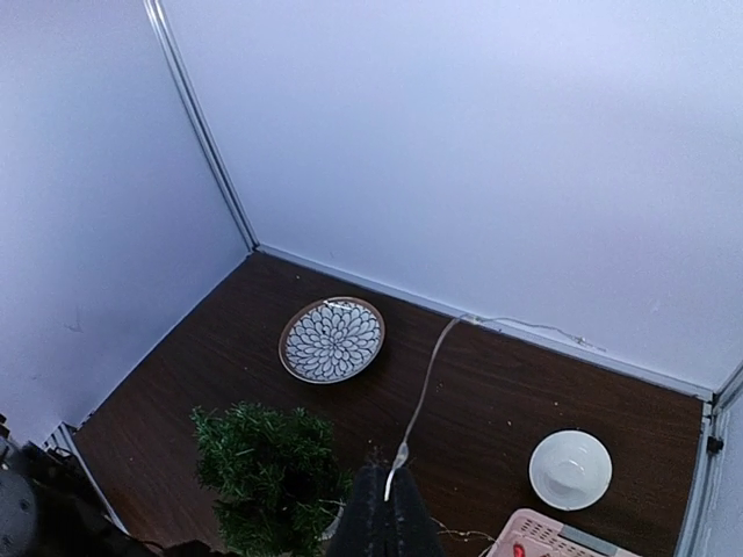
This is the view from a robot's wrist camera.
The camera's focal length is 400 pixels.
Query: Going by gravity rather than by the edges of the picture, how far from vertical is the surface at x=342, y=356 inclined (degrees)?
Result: 88
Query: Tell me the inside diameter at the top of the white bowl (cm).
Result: 10.3
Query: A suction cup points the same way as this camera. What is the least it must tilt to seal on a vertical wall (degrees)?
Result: 42
